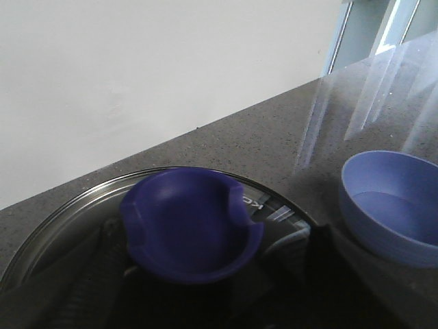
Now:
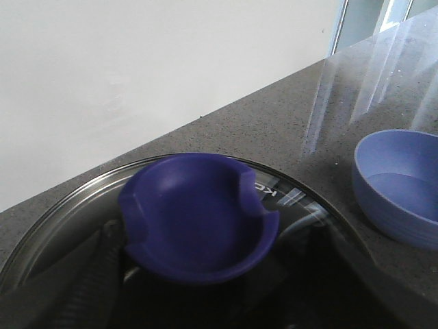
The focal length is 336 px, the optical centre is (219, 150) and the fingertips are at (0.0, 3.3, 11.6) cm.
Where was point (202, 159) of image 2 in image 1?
[197, 174]
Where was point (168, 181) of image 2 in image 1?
[165, 193]
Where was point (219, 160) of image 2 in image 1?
[211, 175]
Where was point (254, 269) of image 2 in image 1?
[239, 274]
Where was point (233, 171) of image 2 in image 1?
[223, 185]
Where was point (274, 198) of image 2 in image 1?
[263, 213]
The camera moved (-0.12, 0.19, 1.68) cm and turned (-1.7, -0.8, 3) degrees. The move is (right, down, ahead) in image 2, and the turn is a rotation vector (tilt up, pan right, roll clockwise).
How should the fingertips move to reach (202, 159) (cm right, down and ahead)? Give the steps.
In image 1: (197, 174)
Lens distortion: small
Corrected for the turn = (197, 174) rotated by (1.7, 0.8, -3) degrees = (203, 165)
Shift in y = 165 - 159 = 6 px, too small to triangulate
Estimated depth: about 14.3 cm
Right of the camera = (x - centre x) * depth / focal length = (202 - 219) * 14.3 / 336 = -0.7 cm
Down from the camera = (y - centre y) * depth / focal length = (159 - 150) * 14.3 / 336 = 0.4 cm
From the fingertips = (right, down, depth) - fingertips = (-0.7, 0.4, 14.3) - (0.0, 3.3, 11.6) = (-0.7, -2.9, 2.7) cm
Between the fingers? no
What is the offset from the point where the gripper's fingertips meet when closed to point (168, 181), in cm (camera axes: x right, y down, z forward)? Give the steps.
In image 1: (165, 193)
Lens distortion: small
Corrected for the turn = (165, 193) rotated by (1.7, 0.8, -3) degrees = (172, 185)
Shift in x = 172 - 168 = 4 px, too small to triangulate
Estimated depth: about 13.8 cm
Right of the camera = (x - centre x) * depth / focal length = (168 - 219) * 13.8 / 336 = -2.1 cm
Down from the camera = (y - centre y) * depth / focal length = (181 - 150) * 13.8 / 336 = 1.3 cm
From the fingertips = (right, down, depth) - fingertips = (-2.1, 1.3, 13.8) - (0.0, 3.3, 11.6) = (-2.1, -2.0, 2.2) cm
Between the fingers? no
